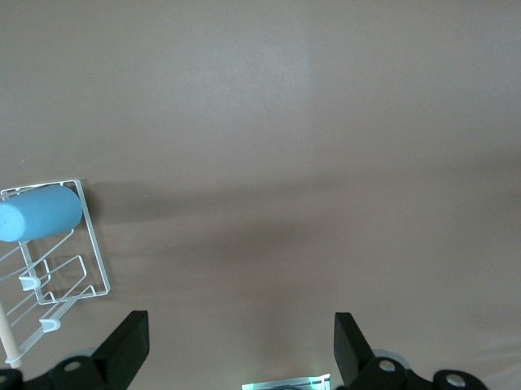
In the direction the gripper is pointing, how far off is the light-blue cup, in centimetres? Tell me briefly. -> 29.6 cm.
Check: the light-blue cup lies to the left of the end effector? True or false? -> True.
In the camera's picture, would you move the gripper up or down to point at the light-blue cup? Tell me briefly. -> Up, in the image.
